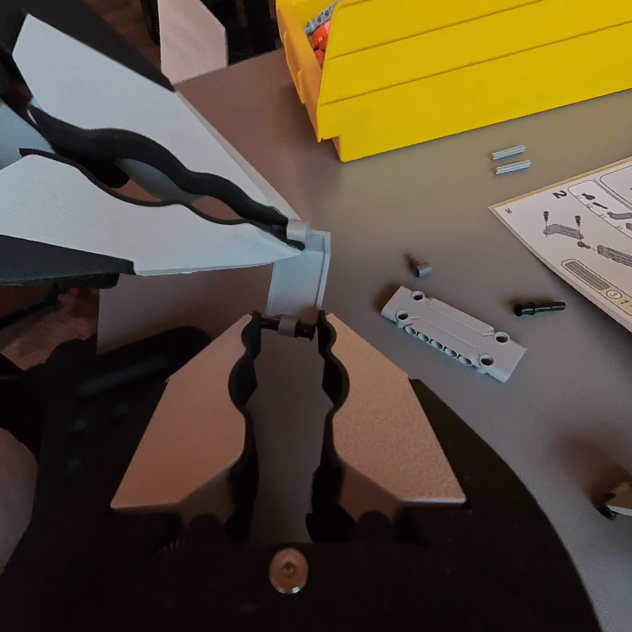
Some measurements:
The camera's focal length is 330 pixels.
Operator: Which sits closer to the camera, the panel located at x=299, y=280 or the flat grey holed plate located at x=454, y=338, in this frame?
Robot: panel
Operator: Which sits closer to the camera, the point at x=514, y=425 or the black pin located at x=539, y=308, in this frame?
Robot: point at x=514, y=425
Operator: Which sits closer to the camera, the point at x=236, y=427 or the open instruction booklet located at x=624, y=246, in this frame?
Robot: point at x=236, y=427
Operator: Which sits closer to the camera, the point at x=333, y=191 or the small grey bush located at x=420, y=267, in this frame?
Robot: small grey bush located at x=420, y=267
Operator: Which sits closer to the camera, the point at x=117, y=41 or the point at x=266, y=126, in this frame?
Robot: point at x=117, y=41
